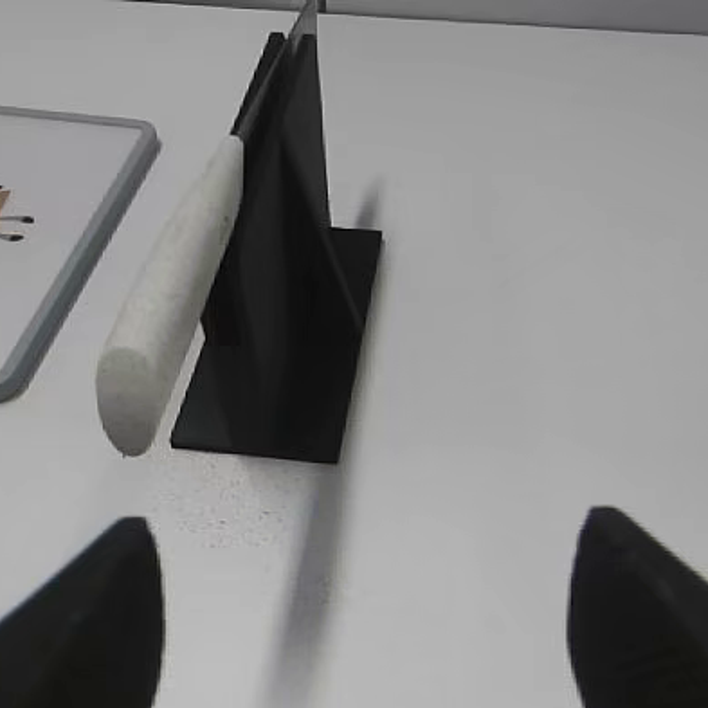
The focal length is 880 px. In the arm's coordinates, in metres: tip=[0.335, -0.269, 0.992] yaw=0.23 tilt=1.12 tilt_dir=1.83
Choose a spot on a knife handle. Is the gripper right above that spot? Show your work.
Knife handle: at (143, 359)
Going straight down, the gripper lands: below the picture
Gap right in the picture ≈ -0.066 m
Gap up in the picture ≈ 0.112 m
Picture right, in the arm's axes = (cos(yaw), sin(yaw)) = (cos(0.23), sin(0.23)) = (0.974, 0.228)
Picture up, in the arm's axes = (-sin(yaw), cos(yaw)) = (-0.228, 0.974)
Move = gap right · picture right + gap up · picture up = -0.066 · (0.974, 0.228) + 0.112 · (-0.228, 0.974) = (-0.090, 0.094) m
New position = tip + move = (0.335, -0.269) + (-0.090, 0.094) = (0.245, -0.175) m
Length of the move = √((-0.090)² + 0.094²) = 0.130 m
Lined up (within 0.02 m)? 0.130 ≥ 0.02, so no
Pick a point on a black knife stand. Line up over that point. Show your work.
Black knife stand: at (287, 314)
Going straight down, the gripper lands: below the picture
Gap right in the picture ≈ -0.042 m
Gap up in the picture ≈ 0.227 m
Picture right, in the arm's axes = (cos(yaw), sin(yaw)) = (cos(0.23), sin(0.23)) = (0.974, 0.228)
Picture up, in the arm's axes = (-sin(yaw), cos(yaw)) = (-0.228, 0.974)
Move = gap right · picture right + gap up · picture up = -0.042 · (0.974, 0.228) + 0.227 · (-0.228, 0.974) = (-0.093, 0.212) m
New position = tip + move = (0.335, -0.269) + (-0.093, 0.212) = (0.242, -0.057) m
Length of the move = √((-0.093)² + 0.212²) = 0.232 m
Lined up already (within 0.02 m)? 0.232 ≥ 0.02, so no
